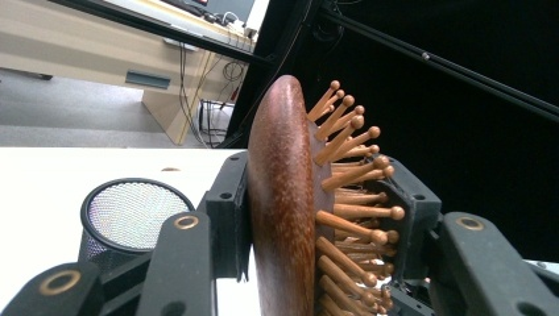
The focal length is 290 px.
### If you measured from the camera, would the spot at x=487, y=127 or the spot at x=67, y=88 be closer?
The spot at x=487, y=127, I think.

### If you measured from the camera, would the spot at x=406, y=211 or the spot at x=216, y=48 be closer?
The spot at x=406, y=211, I think.

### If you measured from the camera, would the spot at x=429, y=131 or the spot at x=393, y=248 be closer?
The spot at x=393, y=248, I think.

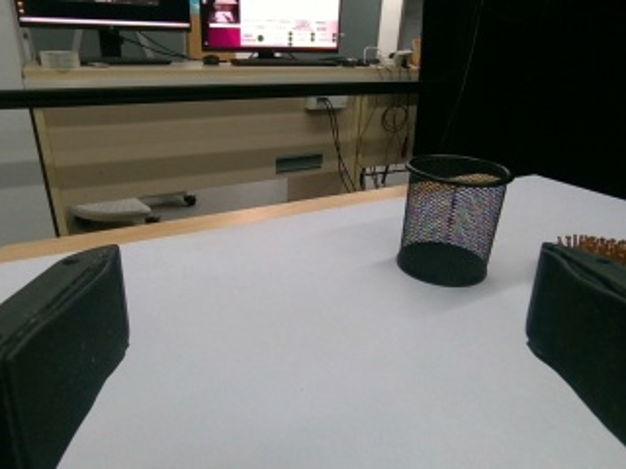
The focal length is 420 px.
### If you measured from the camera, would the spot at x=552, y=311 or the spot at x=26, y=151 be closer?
The spot at x=552, y=311, I think.

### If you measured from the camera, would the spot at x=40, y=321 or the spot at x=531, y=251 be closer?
The spot at x=40, y=321, I think.

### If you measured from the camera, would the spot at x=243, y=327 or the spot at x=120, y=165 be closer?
The spot at x=243, y=327, I think.

